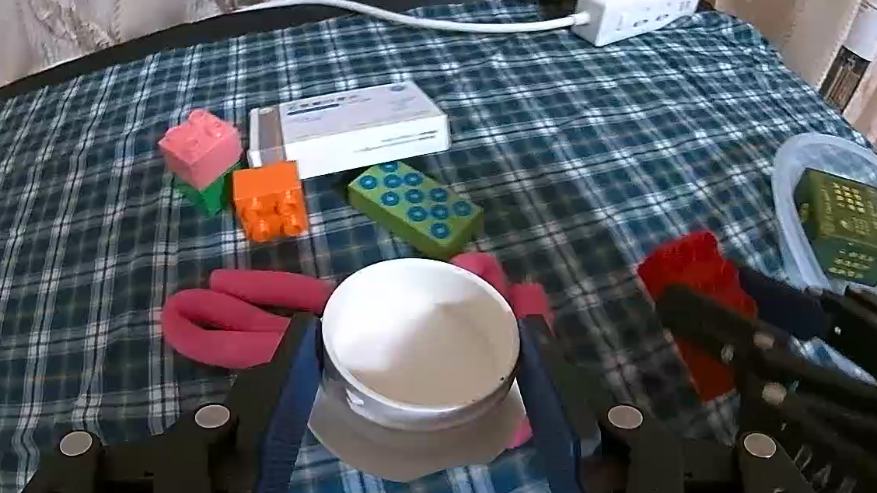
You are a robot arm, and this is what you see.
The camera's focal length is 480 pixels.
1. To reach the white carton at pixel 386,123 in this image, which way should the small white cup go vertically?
up
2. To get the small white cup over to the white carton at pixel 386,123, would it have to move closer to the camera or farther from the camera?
farther
